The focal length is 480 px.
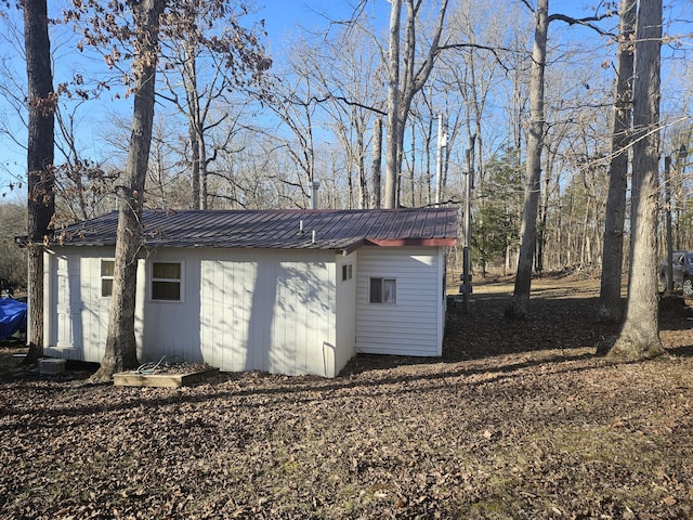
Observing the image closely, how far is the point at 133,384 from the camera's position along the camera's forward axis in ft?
23.9

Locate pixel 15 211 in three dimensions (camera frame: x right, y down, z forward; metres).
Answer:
(-19.60, -2.85, 28.30)

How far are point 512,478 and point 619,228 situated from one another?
9448 millimetres

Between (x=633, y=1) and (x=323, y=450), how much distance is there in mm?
11690

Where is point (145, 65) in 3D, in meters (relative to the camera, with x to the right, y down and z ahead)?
(-3.07, -2.97, 7.29)

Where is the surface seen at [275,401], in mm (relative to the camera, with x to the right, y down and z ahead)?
(-954, 1901, 6426)

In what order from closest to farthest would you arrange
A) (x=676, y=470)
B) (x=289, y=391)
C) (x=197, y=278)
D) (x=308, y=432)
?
(x=676, y=470) → (x=308, y=432) → (x=289, y=391) → (x=197, y=278)

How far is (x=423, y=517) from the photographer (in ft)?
10.9

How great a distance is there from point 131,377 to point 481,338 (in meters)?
7.28

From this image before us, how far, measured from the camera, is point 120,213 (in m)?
7.62

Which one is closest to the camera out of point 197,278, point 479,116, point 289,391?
point 289,391

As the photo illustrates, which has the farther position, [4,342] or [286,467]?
[4,342]

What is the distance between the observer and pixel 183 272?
8531 mm

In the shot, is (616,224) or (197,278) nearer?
(197,278)

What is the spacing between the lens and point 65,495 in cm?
377

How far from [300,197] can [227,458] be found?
32898 millimetres

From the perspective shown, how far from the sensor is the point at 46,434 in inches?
204

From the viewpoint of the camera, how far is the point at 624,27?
1063 cm

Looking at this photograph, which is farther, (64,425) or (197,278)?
(197,278)

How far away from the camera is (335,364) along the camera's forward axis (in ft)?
25.8

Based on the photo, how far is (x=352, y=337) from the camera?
9281 millimetres

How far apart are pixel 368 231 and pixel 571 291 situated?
1164 centimetres

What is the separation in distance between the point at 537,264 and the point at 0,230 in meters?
30.1
